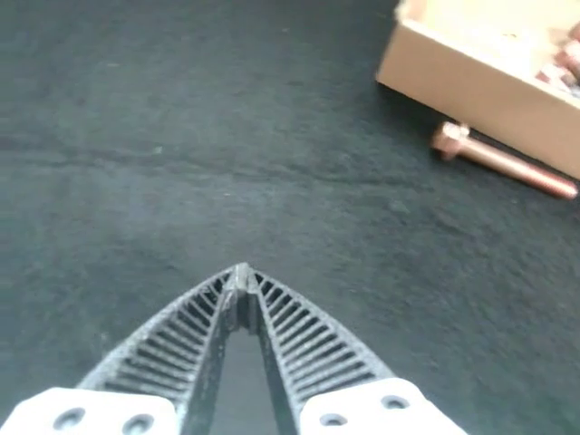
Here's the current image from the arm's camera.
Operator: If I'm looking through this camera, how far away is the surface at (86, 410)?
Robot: Close to 0.069 m.
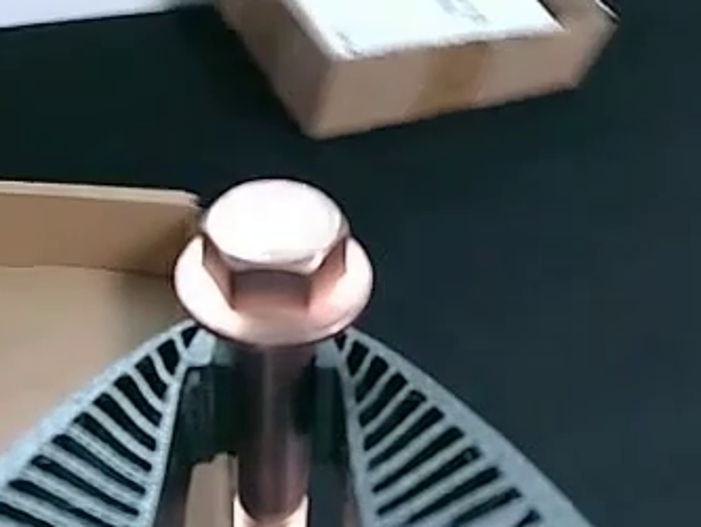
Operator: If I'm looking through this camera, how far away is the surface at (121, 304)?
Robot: Close to 0.360 m.
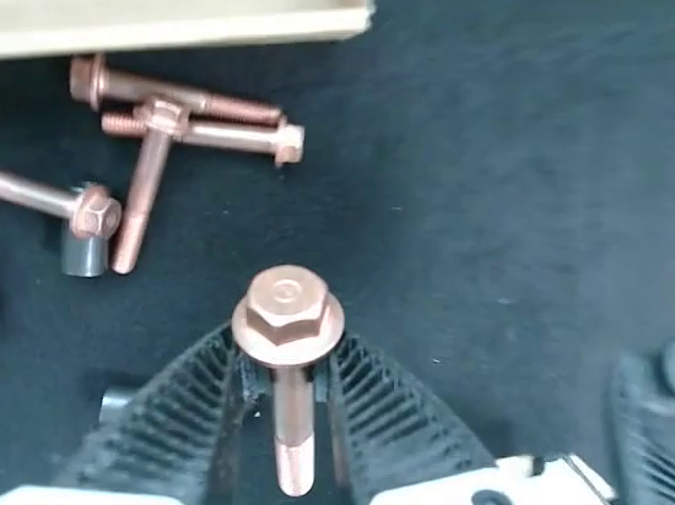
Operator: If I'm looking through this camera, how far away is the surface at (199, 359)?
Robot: Close to 0.111 m.
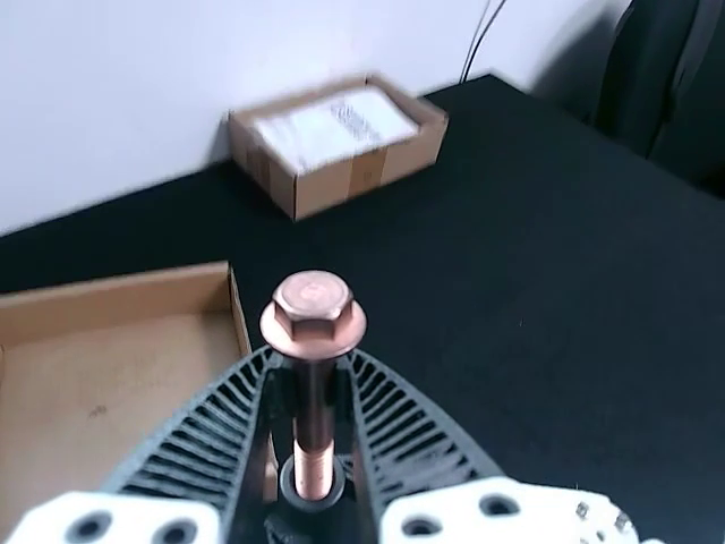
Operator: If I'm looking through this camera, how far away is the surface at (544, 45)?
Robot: Close to 0.848 m.
